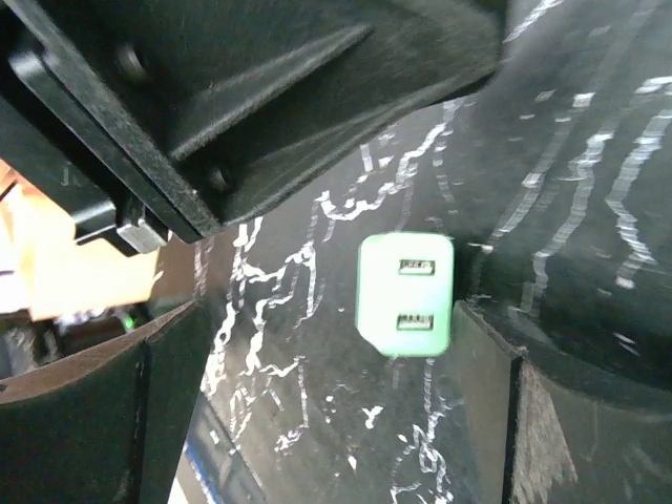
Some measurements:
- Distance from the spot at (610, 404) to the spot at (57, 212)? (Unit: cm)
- I get 37.4 cm.
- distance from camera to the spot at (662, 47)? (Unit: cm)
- Estimated at 12.4 cm.
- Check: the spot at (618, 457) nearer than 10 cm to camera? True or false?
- True
